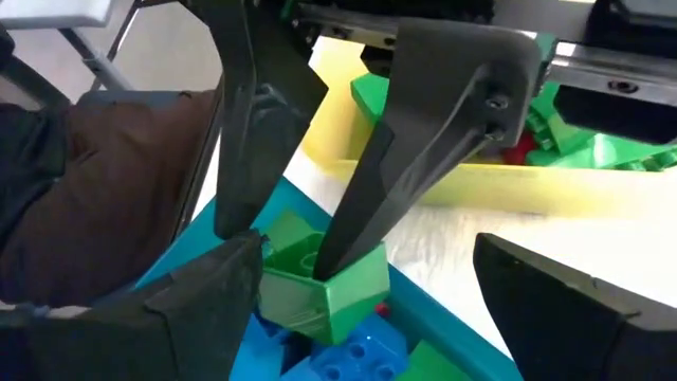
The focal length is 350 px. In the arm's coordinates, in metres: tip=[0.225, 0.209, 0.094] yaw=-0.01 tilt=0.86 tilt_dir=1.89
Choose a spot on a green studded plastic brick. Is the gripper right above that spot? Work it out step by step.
Green studded plastic brick: at (358, 289)
Spot straight below the gripper: (371, 250)
Gap right in the picture: about -0.010 m
Gap up in the picture: about -0.008 m
Picture right, in the arm's axes = (cos(yaw), sin(yaw)) = (cos(-0.01), sin(-0.01)) = (1.000, -0.010)
Picture up, in the arm's axes = (-sin(yaw), cos(yaw)) = (0.010, 1.000)
Move = gap right * picture right + gap up * picture up = -0.010 * (1.000, -0.010) + (-0.008) * (0.010, 1.000) = (-0.010, -0.008) m
Target = tip + move = (0.225, 0.209) + (-0.010, -0.008) = (0.215, 0.201) m
Length of the move = sqrt((-0.010)^2 + (-0.008)^2) = 0.013 m
Lined up (within 0.02 m)? 0.013 < 0.02, so yes
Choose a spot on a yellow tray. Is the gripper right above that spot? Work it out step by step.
Yellow tray: at (532, 189)
Spot straight below the gripper: (371, 250)
Gap right in the picture: about 0.065 m
Gap up in the picture: about 0.046 m
Picture right, in the arm's axes = (cos(yaw), sin(yaw)) = (cos(-0.01), sin(-0.01)) = (1.000, -0.010)
Picture up, in the arm's axes = (-sin(yaw), cos(yaw)) = (0.010, 1.000)
Move = gap right * picture right + gap up * picture up = 0.065 * (1.000, -0.010) + 0.046 * (0.010, 1.000) = (0.065, 0.045) m
Target = tip + move = (0.225, 0.209) + (0.065, 0.045) = (0.290, 0.254) m
Length of the move = sqrt(0.065^2 + 0.045^2) = 0.079 m
Lined up (within 0.02 m)? 0.079 >= 0.02, so no
